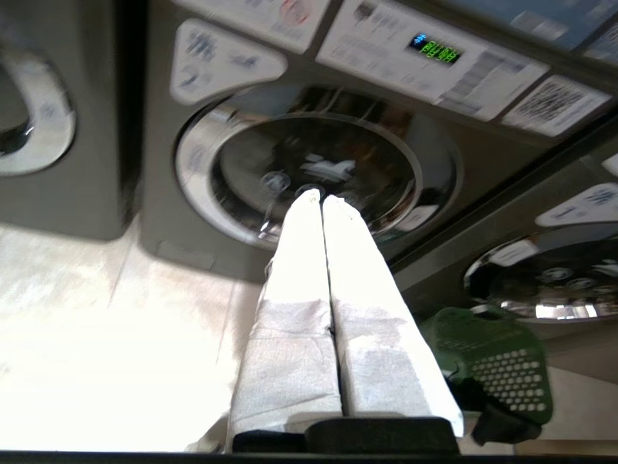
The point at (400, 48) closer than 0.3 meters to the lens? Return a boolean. False
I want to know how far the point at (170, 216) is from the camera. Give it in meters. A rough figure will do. 1.01 meters.
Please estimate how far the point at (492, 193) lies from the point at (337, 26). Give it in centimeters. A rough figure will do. 53 centimeters.
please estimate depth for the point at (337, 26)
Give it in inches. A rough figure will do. 21 inches.
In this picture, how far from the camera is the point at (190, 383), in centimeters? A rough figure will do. 115 centimeters.
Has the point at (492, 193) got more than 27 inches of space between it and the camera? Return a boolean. True
